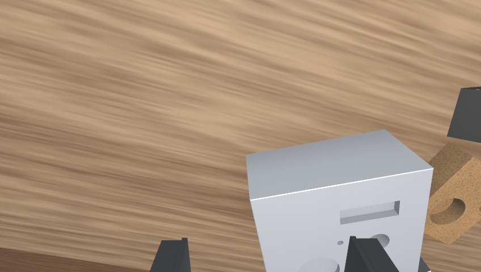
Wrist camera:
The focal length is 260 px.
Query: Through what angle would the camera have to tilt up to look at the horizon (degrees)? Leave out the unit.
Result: 64
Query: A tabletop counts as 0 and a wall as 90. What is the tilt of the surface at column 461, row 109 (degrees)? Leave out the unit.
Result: 43
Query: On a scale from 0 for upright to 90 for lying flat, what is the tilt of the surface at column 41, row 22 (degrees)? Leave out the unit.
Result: 90
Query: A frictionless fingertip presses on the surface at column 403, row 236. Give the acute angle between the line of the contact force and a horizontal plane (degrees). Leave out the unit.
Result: 90
